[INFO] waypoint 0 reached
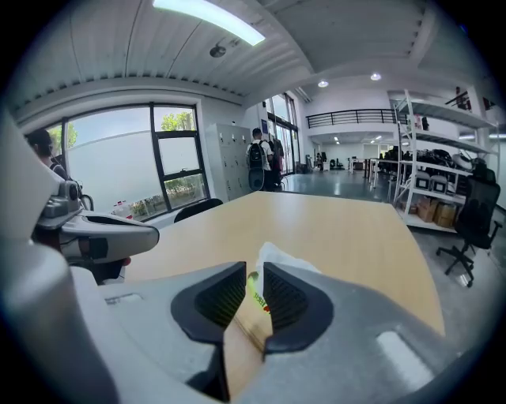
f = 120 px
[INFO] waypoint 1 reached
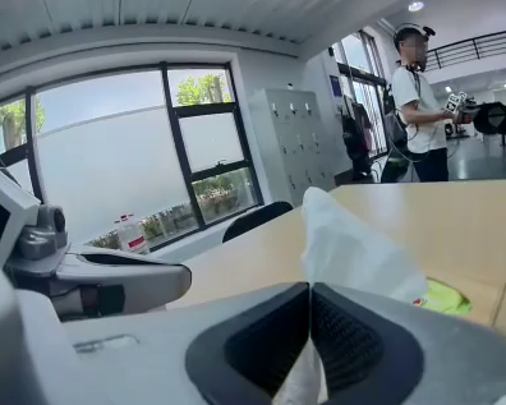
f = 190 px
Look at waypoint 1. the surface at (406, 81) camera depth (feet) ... 2.5
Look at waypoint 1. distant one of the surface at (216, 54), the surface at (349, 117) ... surface at (349, 117)
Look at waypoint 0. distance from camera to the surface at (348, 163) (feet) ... 13.5
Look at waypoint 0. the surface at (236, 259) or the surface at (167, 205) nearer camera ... surface at (236, 259)
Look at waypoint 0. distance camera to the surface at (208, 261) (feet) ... 1.0
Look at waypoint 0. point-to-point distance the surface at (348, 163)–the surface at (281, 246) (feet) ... 18.6
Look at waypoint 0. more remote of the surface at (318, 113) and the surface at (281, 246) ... surface at (318, 113)
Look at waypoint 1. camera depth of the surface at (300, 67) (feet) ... 8.8
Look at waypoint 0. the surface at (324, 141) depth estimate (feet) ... 14.6
